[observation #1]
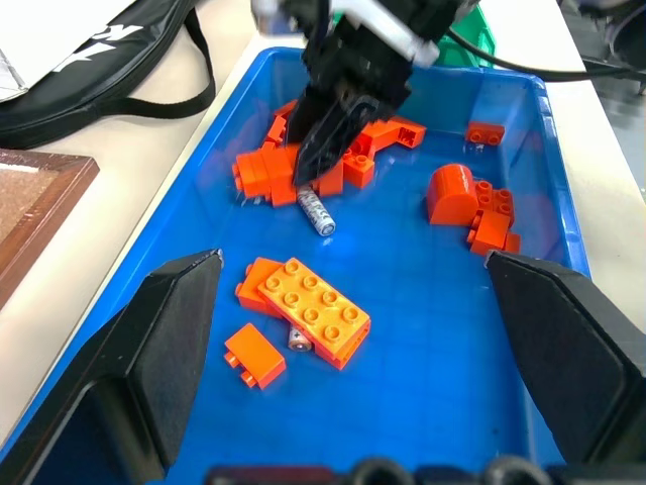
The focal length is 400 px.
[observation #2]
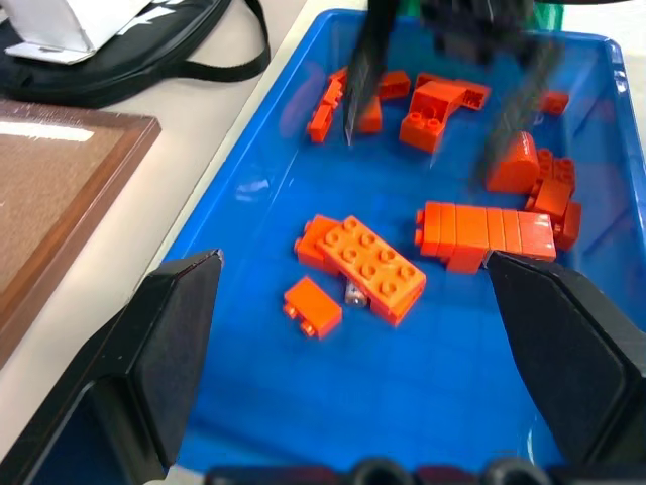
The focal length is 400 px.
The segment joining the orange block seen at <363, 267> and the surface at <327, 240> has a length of 26 millimetres.
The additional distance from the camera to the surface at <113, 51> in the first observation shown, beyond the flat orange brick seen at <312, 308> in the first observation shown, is 180 millimetres.
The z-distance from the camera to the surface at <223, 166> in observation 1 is 267 millimetres.
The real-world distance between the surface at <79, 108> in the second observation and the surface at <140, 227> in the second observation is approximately 155 millimetres.
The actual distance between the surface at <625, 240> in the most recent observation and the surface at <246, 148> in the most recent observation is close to 204 millimetres.
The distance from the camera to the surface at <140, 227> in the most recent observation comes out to 274 millimetres.
